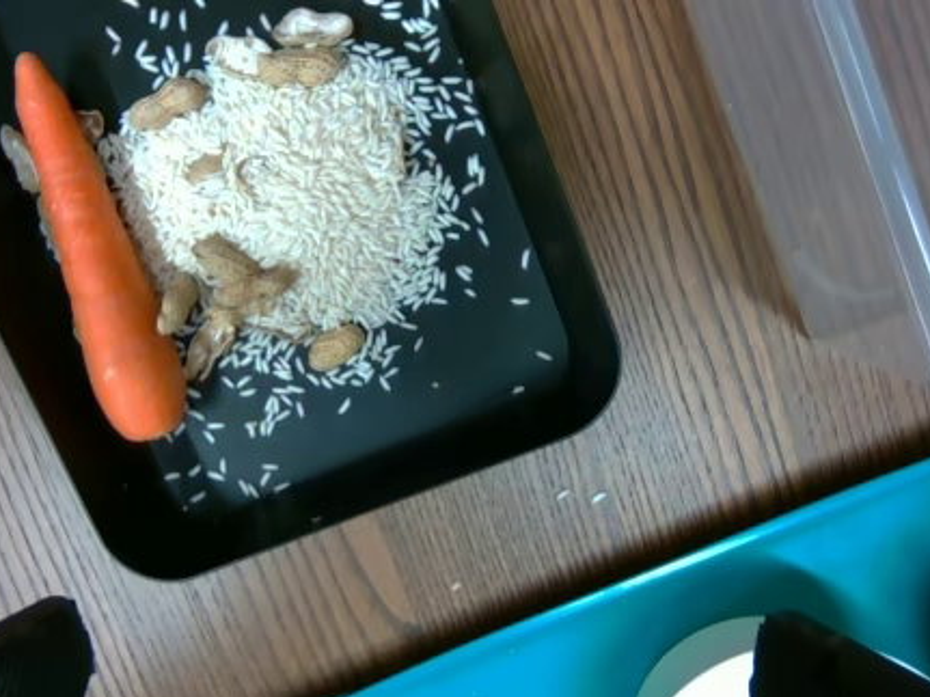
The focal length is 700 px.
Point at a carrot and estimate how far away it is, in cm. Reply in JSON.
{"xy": [130, 354], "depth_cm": 24.0}
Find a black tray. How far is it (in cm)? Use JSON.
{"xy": [424, 432], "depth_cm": 26.8}
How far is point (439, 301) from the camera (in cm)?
25.9
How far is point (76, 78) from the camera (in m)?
0.25
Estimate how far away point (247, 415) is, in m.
0.27
